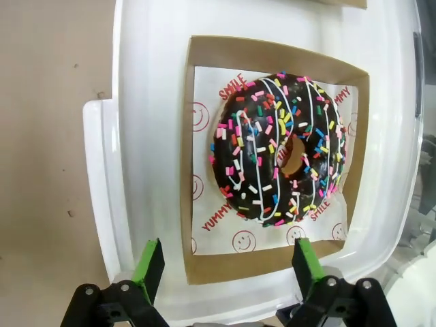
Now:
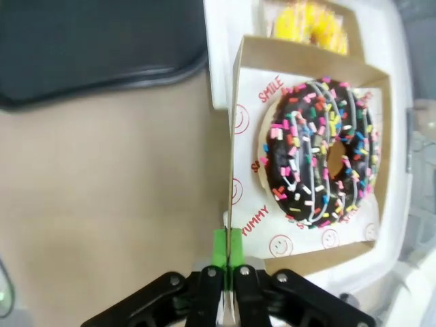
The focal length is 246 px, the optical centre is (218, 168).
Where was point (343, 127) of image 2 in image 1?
moved
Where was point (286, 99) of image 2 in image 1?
moved
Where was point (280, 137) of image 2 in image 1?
moved
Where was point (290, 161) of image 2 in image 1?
moved
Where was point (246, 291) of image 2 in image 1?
on the gripper
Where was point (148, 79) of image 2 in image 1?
out of view
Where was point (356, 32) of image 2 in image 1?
out of view
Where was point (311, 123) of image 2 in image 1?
moved
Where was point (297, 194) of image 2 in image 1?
moved
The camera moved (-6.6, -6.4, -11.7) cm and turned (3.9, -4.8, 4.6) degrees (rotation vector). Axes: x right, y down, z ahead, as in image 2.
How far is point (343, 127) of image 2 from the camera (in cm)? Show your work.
Same point in image 1: it moved, so can't triangulate
Depth by eye ≈ 11.9 cm
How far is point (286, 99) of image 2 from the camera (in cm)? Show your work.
Same point in image 1: it moved, so can't triangulate
Depth by eye ≈ 11.6 cm
